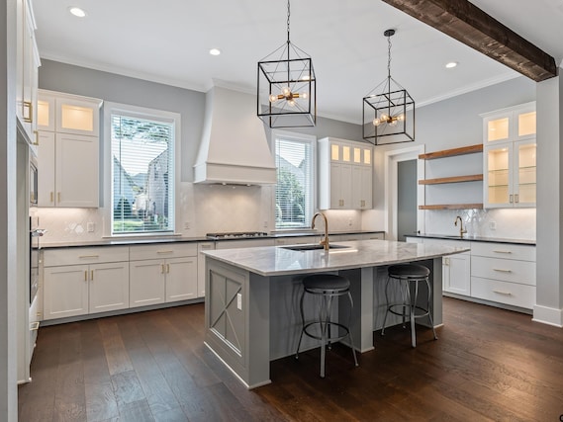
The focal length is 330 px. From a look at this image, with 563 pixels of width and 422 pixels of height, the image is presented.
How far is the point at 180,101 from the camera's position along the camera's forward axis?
5.03 meters

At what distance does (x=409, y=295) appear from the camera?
12.1ft

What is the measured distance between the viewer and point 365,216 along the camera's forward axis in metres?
7.10

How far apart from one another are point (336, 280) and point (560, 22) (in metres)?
3.27

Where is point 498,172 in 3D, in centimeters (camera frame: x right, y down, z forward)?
(307, -55, 469)

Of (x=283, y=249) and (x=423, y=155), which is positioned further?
(x=423, y=155)

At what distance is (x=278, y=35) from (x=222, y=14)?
67cm

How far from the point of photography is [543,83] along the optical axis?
3954mm

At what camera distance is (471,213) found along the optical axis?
520 cm

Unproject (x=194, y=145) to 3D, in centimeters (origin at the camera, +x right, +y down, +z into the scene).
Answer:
(-134, -101, 513)

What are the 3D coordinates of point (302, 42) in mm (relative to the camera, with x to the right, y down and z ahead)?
(240, -1934, 3813)

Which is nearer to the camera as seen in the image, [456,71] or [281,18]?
[281,18]

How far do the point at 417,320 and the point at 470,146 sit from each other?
2.80 metres

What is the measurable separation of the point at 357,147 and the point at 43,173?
17.1 ft

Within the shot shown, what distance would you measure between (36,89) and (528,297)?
19.4 ft

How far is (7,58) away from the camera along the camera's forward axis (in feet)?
4.13

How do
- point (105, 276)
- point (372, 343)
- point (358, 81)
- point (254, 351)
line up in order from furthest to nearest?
1. point (358, 81)
2. point (105, 276)
3. point (372, 343)
4. point (254, 351)

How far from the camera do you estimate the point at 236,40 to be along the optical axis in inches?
148

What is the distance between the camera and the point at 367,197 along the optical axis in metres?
6.81

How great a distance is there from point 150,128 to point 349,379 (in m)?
4.21

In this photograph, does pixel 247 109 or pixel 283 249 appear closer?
pixel 283 249

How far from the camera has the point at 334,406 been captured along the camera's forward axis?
2.19 meters

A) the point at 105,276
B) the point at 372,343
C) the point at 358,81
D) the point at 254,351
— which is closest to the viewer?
the point at 254,351
